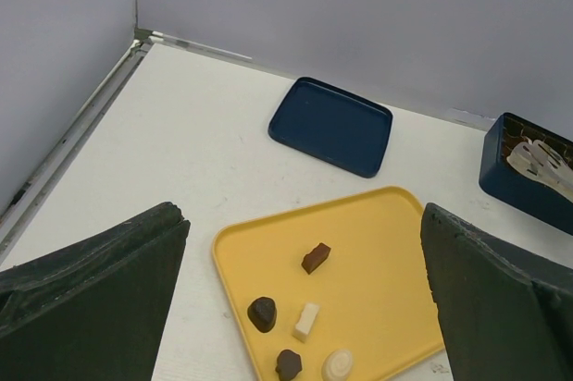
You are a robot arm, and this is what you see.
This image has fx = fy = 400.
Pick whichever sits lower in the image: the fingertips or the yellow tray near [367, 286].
The yellow tray near [367, 286]

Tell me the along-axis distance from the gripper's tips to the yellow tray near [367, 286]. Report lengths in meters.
0.111 m

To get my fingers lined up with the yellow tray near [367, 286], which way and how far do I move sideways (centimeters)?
Right: 7.1 cm

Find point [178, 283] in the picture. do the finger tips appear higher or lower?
Higher

